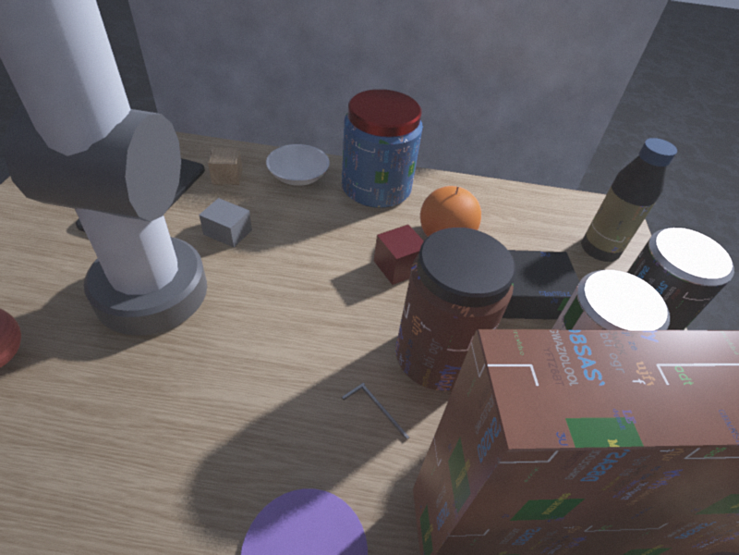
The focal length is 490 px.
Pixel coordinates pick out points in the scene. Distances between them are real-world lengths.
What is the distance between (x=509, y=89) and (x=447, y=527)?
0.715m

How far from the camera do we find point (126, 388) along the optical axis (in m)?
0.410

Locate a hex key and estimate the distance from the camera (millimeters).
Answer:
(379, 406), 413 millimeters

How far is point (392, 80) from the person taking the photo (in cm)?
81.2

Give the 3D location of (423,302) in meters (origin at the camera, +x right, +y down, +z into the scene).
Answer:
(0.040, 0.019, 0.360)

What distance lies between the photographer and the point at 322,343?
45.6cm

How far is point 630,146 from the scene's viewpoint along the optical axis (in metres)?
2.408

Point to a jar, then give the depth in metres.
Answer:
(452, 302), 0.345 metres

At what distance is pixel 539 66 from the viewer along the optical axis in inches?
30.04

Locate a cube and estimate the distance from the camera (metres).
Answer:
[397, 252], 0.489 metres

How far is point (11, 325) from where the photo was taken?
0.400 metres

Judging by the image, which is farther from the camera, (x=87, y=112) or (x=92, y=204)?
(x=92, y=204)

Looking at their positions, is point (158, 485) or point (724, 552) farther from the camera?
point (158, 485)

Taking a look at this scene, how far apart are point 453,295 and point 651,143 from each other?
297 mm

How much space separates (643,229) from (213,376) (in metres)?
0.533

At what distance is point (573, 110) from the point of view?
0.807 metres

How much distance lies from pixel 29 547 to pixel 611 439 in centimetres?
37.1

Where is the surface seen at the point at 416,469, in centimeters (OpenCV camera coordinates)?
(3.7, 15.1, 38.3)

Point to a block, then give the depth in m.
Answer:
(225, 222), 0.516 m

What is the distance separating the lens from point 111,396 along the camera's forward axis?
1.326ft

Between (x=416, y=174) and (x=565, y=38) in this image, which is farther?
(x=565, y=38)
